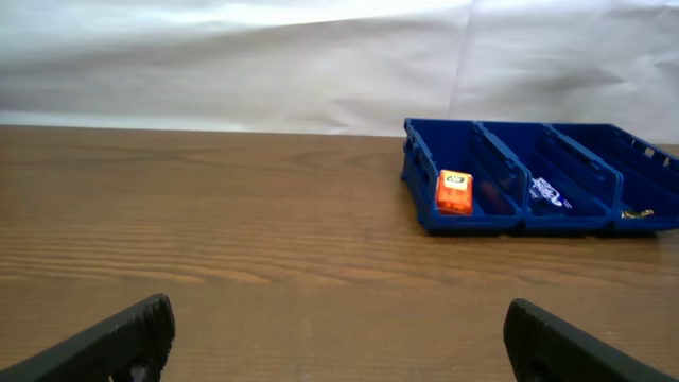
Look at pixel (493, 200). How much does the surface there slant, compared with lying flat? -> 87°.
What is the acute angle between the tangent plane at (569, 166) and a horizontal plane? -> 90°.
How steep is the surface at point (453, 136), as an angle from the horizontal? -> 87°.
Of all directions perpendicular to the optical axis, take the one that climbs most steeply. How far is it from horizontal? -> 57°.
